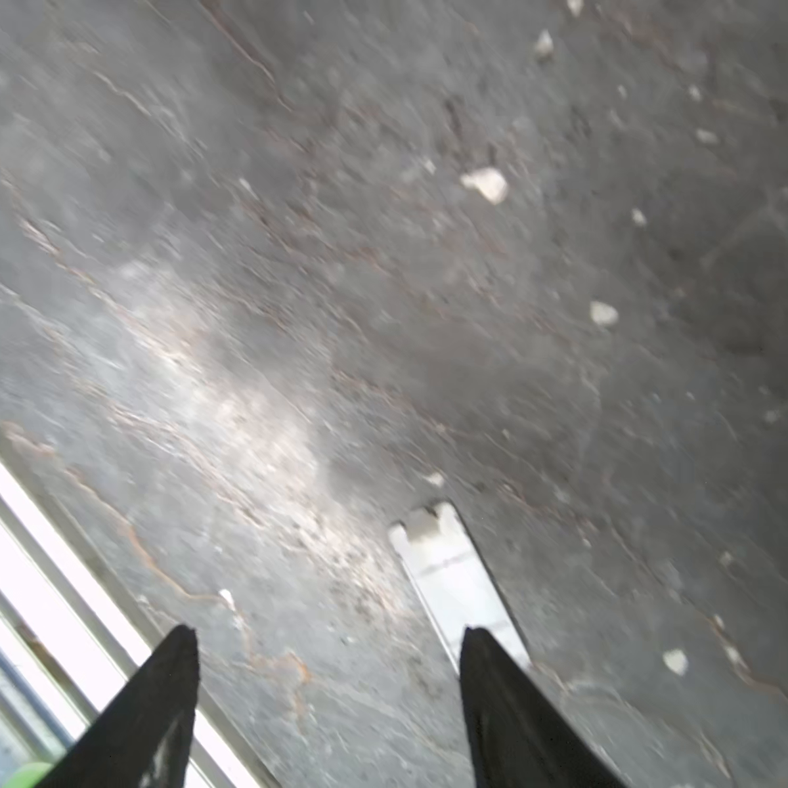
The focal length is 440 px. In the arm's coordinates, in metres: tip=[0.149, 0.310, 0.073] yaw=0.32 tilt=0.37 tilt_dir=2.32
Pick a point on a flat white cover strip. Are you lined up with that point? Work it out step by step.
Flat white cover strip: pixel (451, 580)
Going straight down, the gripper lands at: (355, 520)
Error right in the image ≈ 0.035 m
Error up in the image ≈ -0.019 m
Image right, in the arm's axes = (cos(yaw), sin(yaw)) = (cos(0.32), sin(0.32)) = (0.949, 0.315)
Image up, in the arm's axes = (-sin(yaw), cos(yaw)) = (-0.315, 0.949)
Move = error right · image right + error up · image up = 0.035 · (0.949, 0.315) + (-0.019) · (-0.315, 0.949) = (0.039, -0.007) m
Goal = tip + move = (0.149, 0.310) + (0.039, -0.007) = (0.188, 0.303) m
Length of the move = √(0.039² + (-0.007)²) = 0.040 m
Lined up (within 0.02 m)? 0.040 ≥ 0.02, so no
